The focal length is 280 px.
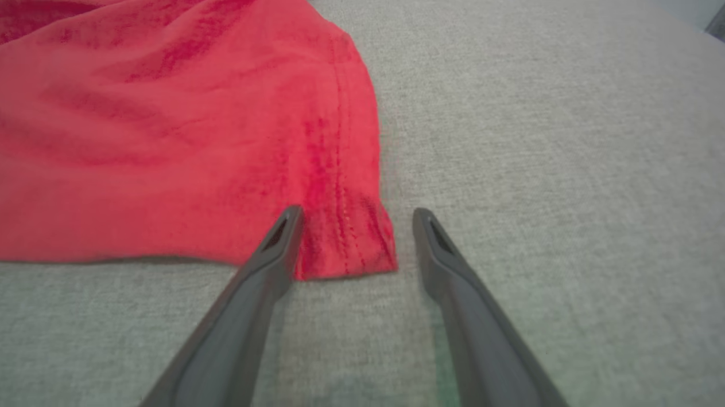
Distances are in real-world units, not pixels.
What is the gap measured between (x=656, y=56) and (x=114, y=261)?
0.292m

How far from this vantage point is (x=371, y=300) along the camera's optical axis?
8.8cm

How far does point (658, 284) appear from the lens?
3.36 inches

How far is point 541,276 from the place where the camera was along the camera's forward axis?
90mm

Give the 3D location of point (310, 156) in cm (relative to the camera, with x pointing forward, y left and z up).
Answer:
(11.8, 2.2, 2.0)

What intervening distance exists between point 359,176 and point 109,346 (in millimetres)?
100

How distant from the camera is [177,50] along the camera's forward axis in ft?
0.543

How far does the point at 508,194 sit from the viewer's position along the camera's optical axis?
0.346 ft

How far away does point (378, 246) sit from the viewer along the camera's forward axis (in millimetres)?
99

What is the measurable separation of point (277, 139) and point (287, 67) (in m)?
0.051

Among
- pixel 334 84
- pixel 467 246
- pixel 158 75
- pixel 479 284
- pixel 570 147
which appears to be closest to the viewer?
pixel 479 284

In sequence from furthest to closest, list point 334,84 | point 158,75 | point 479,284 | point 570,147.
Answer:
point 158,75 → point 334,84 → point 570,147 → point 479,284

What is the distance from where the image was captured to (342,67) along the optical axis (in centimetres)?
14.7

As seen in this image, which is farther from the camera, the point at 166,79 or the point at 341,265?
the point at 166,79

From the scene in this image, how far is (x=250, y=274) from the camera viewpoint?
0.076 meters

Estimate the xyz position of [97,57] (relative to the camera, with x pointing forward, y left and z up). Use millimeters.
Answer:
(160, 162, 89)

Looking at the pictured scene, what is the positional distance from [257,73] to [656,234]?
7.46 inches

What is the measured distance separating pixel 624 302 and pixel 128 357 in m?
0.153

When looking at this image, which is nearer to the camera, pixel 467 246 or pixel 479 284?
pixel 479 284

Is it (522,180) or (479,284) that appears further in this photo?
(522,180)

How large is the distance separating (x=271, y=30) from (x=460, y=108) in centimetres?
12.5

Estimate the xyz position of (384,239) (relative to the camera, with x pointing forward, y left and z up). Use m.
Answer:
(0.099, -0.008, -0.013)

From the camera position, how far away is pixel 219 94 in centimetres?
14.6
